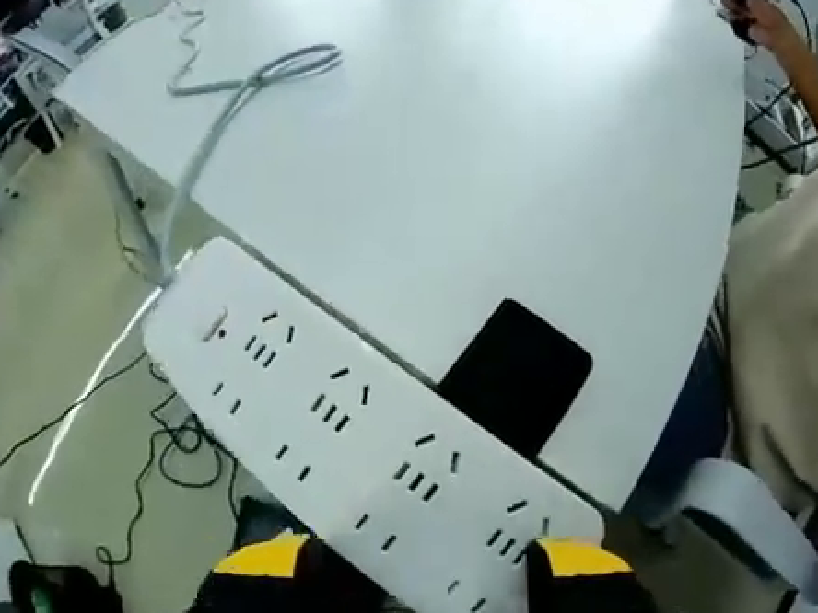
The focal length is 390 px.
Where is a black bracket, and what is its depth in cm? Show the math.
Pixel: (516, 372)
Edges: (470, 342), (566, 411)
Size in the image = sqrt((566 - 470)^2 + (411 - 342)^2) = 118 px
Physical size: about 5.0 cm
Depth = focal length * physical size / size in the image = 390 * 5.0 / 118 = 16.5 cm
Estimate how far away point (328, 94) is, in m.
0.23
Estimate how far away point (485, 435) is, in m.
0.14
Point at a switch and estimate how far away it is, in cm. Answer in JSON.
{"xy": [216, 321], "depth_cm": 15.9}
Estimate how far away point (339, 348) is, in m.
0.15
